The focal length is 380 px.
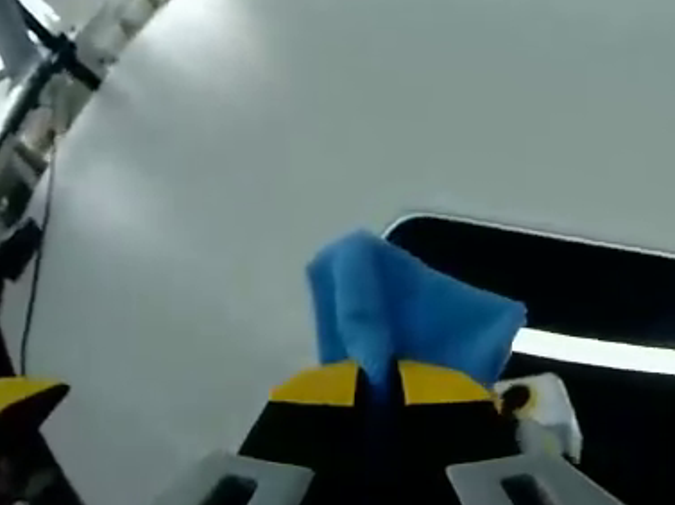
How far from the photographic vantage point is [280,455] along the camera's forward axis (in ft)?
0.23

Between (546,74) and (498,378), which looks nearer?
(498,378)

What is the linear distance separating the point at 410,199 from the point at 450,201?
1.8 cm

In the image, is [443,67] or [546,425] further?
[443,67]

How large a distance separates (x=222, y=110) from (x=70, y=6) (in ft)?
15.31

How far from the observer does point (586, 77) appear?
14.8 centimetres

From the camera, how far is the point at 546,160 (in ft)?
0.48

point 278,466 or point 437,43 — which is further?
point 437,43

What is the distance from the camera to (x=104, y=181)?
322mm

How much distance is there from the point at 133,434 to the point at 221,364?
0.284ft

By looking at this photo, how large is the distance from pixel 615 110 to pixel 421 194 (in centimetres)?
10.6

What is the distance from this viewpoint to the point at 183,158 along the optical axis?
266 millimetres

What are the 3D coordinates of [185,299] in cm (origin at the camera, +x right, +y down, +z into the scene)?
(-8.8, 3.0, 20.7)

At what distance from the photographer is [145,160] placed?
0.969 feet

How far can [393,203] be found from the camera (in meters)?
0.17

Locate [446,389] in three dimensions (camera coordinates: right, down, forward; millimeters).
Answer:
(28, 37, 93)

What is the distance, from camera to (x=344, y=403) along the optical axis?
8.9 cm
